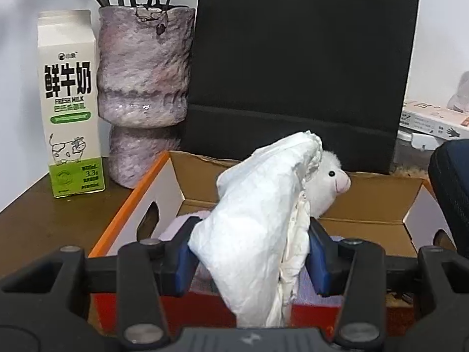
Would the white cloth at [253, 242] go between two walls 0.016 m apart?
no

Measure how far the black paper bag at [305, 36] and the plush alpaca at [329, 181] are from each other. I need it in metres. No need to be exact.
roughly 0.16 m

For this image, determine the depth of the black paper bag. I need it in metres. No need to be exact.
roughly 0.40 m

